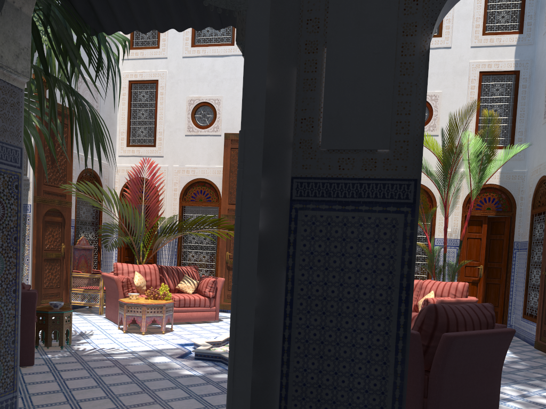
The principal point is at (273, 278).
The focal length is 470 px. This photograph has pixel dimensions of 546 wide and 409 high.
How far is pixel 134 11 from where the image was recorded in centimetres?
257

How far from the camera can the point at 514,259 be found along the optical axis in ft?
19.4

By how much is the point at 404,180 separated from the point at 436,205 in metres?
4.70

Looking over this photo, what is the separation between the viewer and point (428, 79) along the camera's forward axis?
6048 mm

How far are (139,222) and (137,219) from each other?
0.18ft

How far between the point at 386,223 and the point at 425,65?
587mm

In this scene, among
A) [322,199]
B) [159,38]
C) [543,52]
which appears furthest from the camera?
[159,38]

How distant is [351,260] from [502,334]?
1.21 m

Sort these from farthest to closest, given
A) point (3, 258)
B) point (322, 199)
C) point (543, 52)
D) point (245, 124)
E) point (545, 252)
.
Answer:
1. point (543, 52)
2. point (545, 252)
3. point (3, 258)
4. point (322, 199)
5. point (245, 124)

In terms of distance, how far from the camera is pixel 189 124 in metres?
6.74

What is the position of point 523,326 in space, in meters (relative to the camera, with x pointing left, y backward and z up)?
(-2.99, -5.56, -0.58)

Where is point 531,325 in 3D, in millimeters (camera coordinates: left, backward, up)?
(-2935, -5296, -533)

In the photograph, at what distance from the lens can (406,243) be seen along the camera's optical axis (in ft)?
5.72

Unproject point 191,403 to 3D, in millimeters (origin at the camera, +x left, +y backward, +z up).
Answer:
(468, -2689, -725)

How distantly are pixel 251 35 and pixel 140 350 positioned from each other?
3024 mm

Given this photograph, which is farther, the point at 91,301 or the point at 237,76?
the point at 237,76

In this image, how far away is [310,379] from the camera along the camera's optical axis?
184 cm

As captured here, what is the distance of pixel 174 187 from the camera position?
269 inches

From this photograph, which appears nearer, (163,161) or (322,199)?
(322,199)

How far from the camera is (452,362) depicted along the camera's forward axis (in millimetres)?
2335

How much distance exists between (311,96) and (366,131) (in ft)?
0.84

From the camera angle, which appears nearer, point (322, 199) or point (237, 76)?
point (322, 199)

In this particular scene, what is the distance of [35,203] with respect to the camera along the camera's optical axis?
17.4 ft
